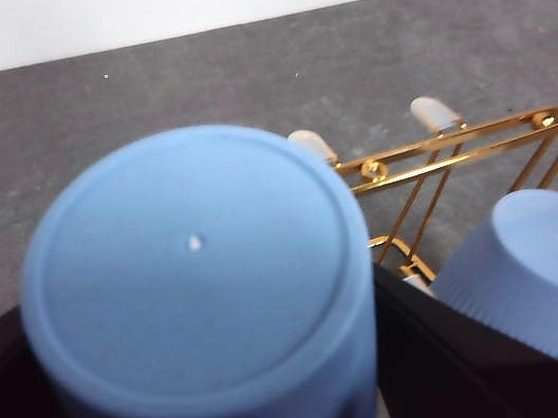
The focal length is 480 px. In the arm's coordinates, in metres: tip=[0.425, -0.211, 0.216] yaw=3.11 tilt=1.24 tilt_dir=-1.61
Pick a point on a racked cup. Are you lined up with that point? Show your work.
Racked cup: pixel (510, 263)
Going straight down, the gripper lands at: (227, 271)
Offset right in the picture ≈ 0.123 m
Offset up in the picture ≈ 0.052 m
Picture right, in the arm's axes = (cos(yaw), sin(yaw)) = (cos(3.11), sin(3.11)) = (-1.000, 0.032)
Picture up, in the arm's axes = (-sin(yaw), cos(yaw)) = (-0.032, -1.000)
Move = offset right × picture right + offset up × picture up = 0.123 × (-1.000, 0.032) + 0.052 × (-0.032, -1.000) = (-0.125, -0.048) m
Goal = tip + move = (0.425, -0.211) + (-0.125, -0.048) = (0.300, -0.259) m
Length of the move = √((-0.125)² + (-0.048)²) = 0.134 m
Lined up (within 0.02 m)? 0.134 ≥ 0.02, so no
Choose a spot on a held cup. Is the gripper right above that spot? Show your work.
Held cup: pixel (200, 285)
Going straight down, the gripper lands at: (227, 271)
Offset right in the picture ≈ -0.005 m
Offset up in the picture ≈ -0.036 m
Picture right, in the arm's axes = (cos(yaw), sin(yaw)) = (cos(3.11), sin(3.11)) = (-1.000, 0.032)
Picture up, in the arm's axes = (-sin(yaw), cos(yaw)) = (-0.032, -1.000)
Move = offset right × picture right + offset up × picture up = -0.005 × (-1.000, 0.032) + (-0.036) × (-0.032, -1.000) = (0.006, 0.036) m
Goal = tip + move = (0.425, -0.211) + (0.006, 0.036) = (0.431, -0.175) m
Length of the move = √(0.006² + 0.036²) = 0.036 m
Lined up (within 0.02 m)? 0.036 ≥ 0.02, so no
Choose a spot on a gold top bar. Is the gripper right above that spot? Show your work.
Gold top bar: pixel (452, 143)
Going straight down, the gripper lands at: (227, 271)
Offset right in the picture ≈ 0.113 m
Offset up in the picture ≈ 0.113 m
Picture right, in the arm's axes = (cos(yaw), sin(yaw)) = (cos(3.11), sin(3.11)) = (-1.000, 0.032)
Picture up, in the arm's axes = (-sin(yaw), cos(yaw)) = (-0.032, -1.000)
Move = offset right × picture right + offset up × picture up = 0.113 × (-1.000, 0.032) + 0.113 × (-0.032, -1.000) = (-0.117, -0.109) m
Goal = tip + move = (0.425, -0.211) + (-0.117, -0.109) = (0.308, -0.320) m
Length of the move = √((-0.117)² + (-0.109)²) = 0.160 m
Lined up (within 0.02 m)? 0.160 ≥ 0.02, so no
